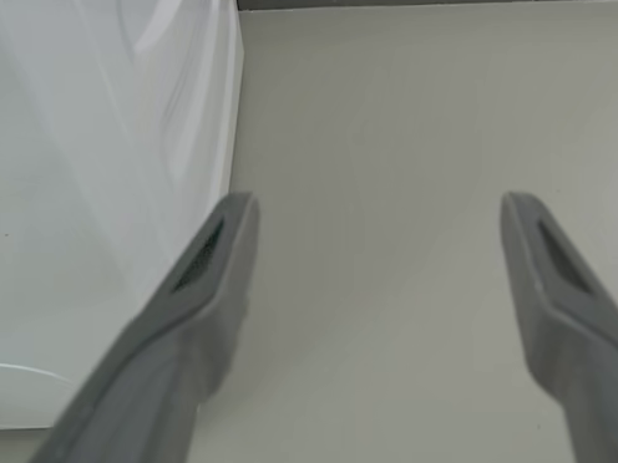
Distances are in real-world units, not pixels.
The straight-line distance between pixel (85, 144) and pixel (11, 0) is 0.07 meters.
The straight-line distance between pixel (501, 112) and pixel (330, 273) is 0.30 meters.
With pixel (11, 0) set to zero depth, pixel (603, 87) sits at 0.50 meters.
